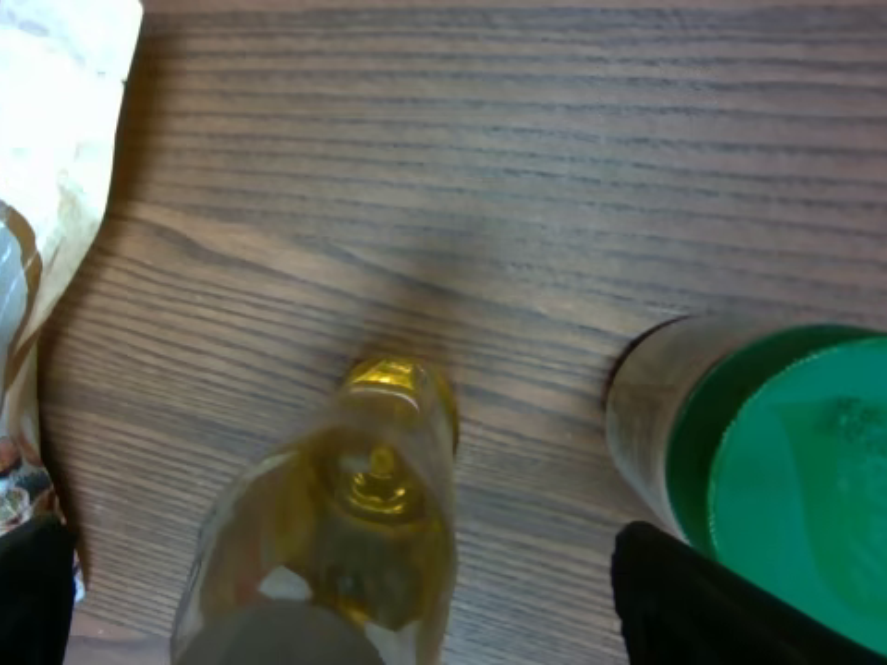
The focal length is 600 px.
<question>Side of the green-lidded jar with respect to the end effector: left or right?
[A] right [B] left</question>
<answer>[A]</answer>
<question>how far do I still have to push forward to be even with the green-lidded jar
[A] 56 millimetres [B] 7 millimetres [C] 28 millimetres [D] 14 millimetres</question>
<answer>[C]</answer>
